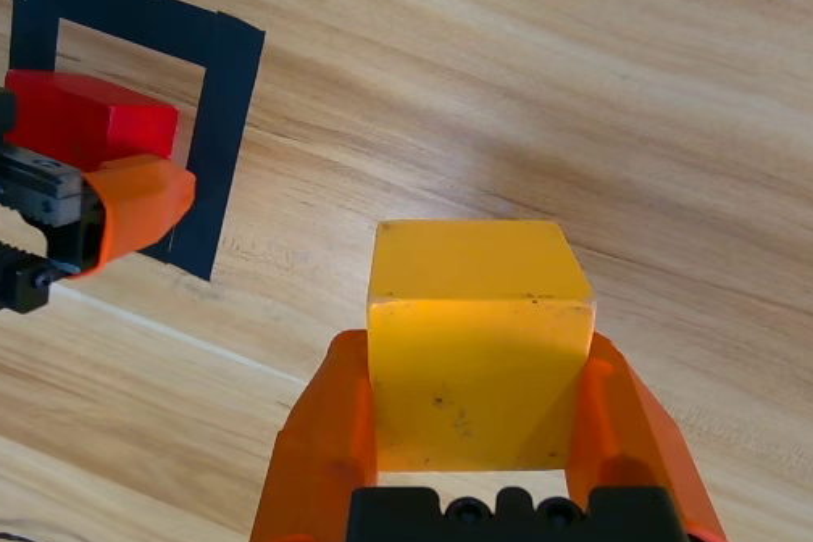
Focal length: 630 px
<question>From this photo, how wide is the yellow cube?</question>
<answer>Approx. 1.7 inches</answer>
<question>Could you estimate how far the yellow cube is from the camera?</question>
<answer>Approx. 4.7 inches</answer>
